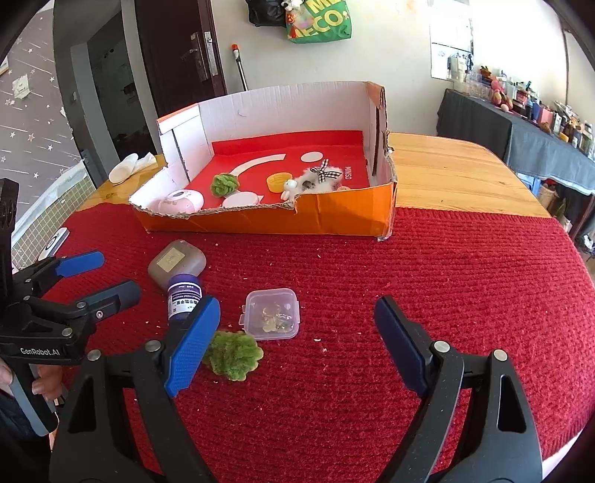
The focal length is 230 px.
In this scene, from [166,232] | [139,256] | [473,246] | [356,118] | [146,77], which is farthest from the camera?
[146,77]

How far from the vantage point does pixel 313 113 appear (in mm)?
307

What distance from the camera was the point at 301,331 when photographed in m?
0.137

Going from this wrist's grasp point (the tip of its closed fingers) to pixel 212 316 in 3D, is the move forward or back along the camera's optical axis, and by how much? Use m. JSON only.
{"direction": "back", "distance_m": 0.027}

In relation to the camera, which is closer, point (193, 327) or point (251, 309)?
point (193, 327)

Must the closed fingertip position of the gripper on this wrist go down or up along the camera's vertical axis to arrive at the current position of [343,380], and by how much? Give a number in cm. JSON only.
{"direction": "down", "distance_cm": 4.5}

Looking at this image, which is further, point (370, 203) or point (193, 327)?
point (370, 203)

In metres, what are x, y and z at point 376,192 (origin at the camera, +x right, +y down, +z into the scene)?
(0.056, -0.031, 0.151)

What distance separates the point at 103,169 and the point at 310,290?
2771 mm

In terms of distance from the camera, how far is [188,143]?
12.08 inches

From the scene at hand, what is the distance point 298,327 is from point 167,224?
0.567 ft

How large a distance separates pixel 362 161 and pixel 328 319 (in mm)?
227

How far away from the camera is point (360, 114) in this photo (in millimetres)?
290

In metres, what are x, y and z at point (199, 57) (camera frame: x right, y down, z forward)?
(-0.431, -0.805, 0.724)

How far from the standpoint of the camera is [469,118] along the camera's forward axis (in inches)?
28.54

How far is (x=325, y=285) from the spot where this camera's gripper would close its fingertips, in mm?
38

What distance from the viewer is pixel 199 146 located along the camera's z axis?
1.099ft

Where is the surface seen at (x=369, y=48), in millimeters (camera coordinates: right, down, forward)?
(394, -1018, 876)

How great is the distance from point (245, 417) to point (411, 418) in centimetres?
9.3

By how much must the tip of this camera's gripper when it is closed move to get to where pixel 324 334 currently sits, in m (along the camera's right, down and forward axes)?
(0.017, 0.024, 0.004)

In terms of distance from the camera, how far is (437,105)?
1005 millimetres

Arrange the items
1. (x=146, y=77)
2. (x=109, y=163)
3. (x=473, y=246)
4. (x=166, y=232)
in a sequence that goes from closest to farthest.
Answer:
(x=473, y=246), (x=166, y=232), (x=146, y=77), (x=109, y=163)

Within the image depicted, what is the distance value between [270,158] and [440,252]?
10.60 inches

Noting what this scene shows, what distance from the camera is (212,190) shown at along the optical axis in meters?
0.254

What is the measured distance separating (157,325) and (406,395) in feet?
0.591

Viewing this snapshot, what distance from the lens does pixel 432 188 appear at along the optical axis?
24.2 centimetres
